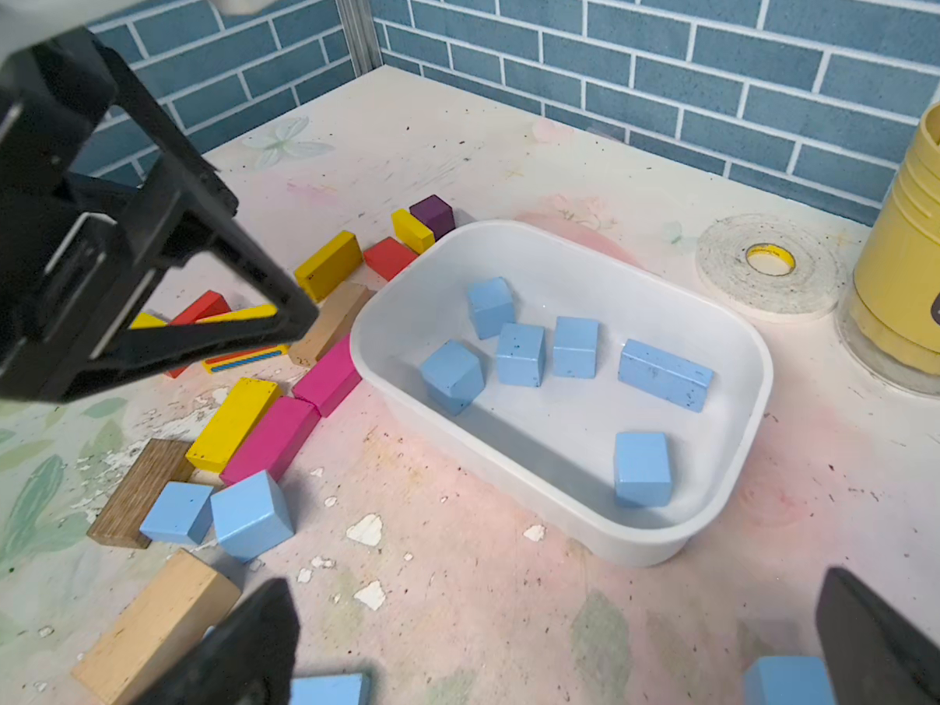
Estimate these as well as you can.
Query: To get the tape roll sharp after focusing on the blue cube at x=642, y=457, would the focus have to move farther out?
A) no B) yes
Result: B) yes
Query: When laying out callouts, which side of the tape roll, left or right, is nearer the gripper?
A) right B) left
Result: B) left
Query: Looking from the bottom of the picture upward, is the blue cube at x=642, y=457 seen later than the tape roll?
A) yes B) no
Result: B) no
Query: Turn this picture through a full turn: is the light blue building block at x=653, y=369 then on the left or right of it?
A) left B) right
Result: B) right
